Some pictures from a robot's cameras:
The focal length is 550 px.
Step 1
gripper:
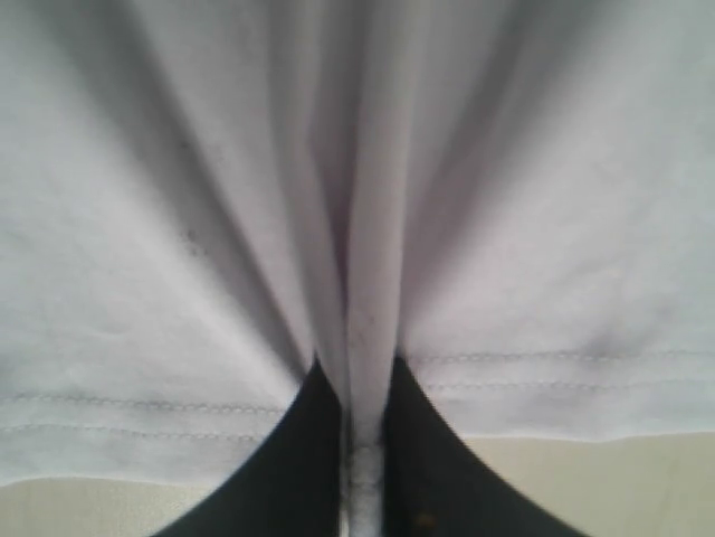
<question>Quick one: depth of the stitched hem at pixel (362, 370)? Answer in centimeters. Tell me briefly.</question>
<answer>Roughly 10.9 cm.</answer>
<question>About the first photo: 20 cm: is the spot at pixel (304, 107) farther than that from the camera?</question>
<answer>nope</answer>
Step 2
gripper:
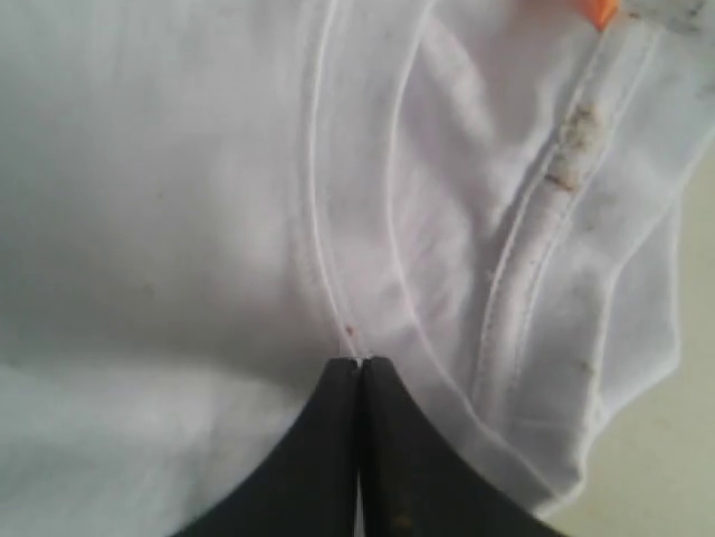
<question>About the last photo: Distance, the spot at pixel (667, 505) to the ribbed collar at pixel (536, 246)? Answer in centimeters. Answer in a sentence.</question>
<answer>That's roughly 7.9 cm.</answer>
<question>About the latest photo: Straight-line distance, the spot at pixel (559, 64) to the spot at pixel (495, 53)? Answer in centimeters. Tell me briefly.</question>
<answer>About 1.4 cm apart.</answer>
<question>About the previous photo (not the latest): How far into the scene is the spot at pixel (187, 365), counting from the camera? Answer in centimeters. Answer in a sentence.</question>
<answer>The camera is 12.9 cm from the spot at pixel (187, 365).</answer>
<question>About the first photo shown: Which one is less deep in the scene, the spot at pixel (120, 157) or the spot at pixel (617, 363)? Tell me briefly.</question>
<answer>The spot at pixel (120, 157), by the look of it.</answer>
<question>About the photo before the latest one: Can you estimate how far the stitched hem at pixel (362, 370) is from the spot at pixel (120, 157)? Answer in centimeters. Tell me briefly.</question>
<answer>Roughly 6.2 cm in a straight line.</answer>
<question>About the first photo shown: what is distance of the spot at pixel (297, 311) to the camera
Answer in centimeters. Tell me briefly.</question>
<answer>Roughly 12.0 cm.</answer>
